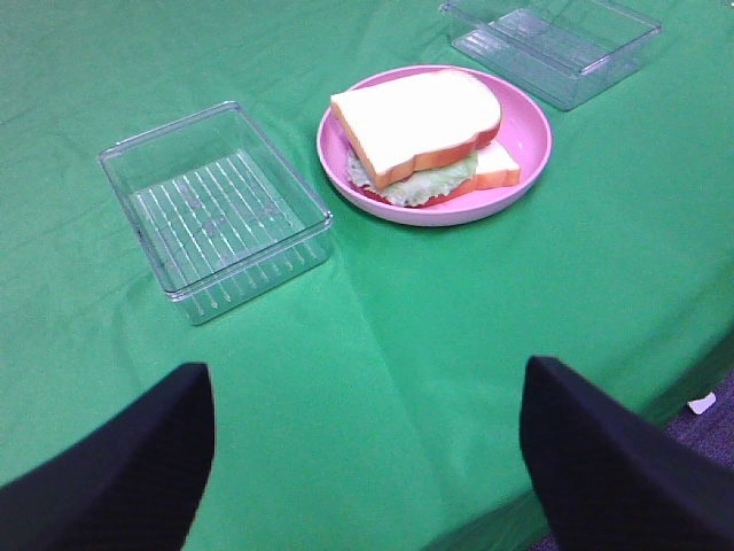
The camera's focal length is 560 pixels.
Prompt: Does the bread slice at pixel x=421, y=121 appear on the left or right relative to the tool tip?
Response: right

Prompt: Looking at the wrist camera feed, what's the up/down separation between the bread slice at pixel x=421, y=121 and the gripper's pointing line in inches?
Response: 0.1 up

Prompt: What is the projected distance from the fingertips to the bread slice at pixel x=421, y=121 along the approach direction in inches?
Response: 15.8

